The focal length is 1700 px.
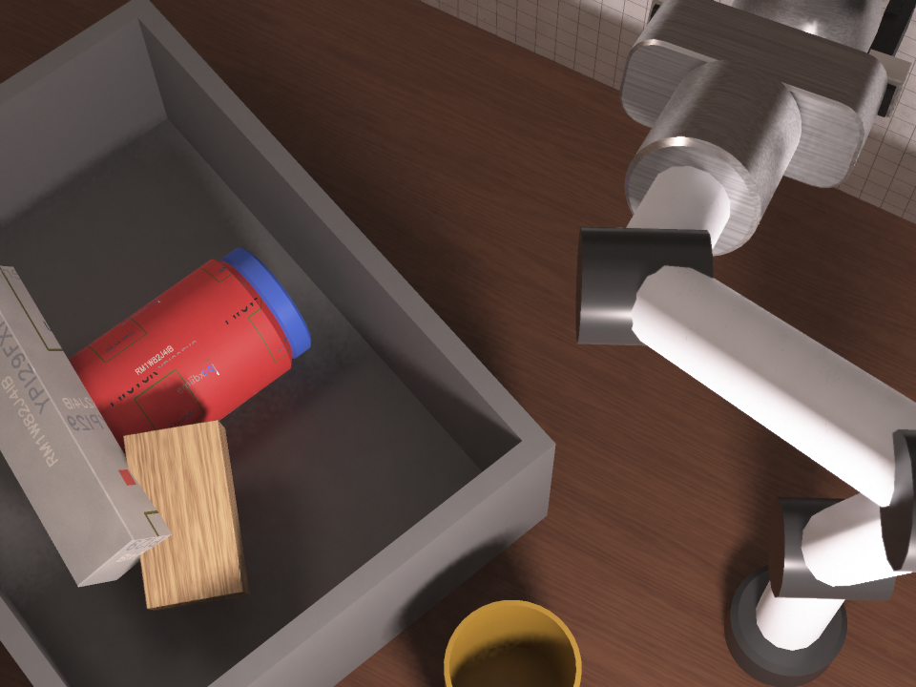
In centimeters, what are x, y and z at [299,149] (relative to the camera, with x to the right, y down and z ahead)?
(-10.9, -13.4, 117.1)

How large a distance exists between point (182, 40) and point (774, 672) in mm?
526

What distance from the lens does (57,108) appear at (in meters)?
1.086

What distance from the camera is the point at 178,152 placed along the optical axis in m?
1.167

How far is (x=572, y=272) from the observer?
3.703 feet

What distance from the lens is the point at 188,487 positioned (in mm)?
964

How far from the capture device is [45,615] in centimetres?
102.9

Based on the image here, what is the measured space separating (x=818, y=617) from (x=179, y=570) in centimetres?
35.4

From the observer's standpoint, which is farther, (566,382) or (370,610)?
(566,382)

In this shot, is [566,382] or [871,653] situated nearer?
[871,653]

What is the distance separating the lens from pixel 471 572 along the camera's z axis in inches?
40.69

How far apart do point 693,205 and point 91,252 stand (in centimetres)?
50.3

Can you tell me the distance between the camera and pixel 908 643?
1020mm

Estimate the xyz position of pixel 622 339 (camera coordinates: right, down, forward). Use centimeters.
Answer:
(7.2, -0.2, 74.8)

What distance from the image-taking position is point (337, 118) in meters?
1.181

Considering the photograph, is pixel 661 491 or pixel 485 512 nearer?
pixel 485 512

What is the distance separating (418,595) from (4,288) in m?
0.299
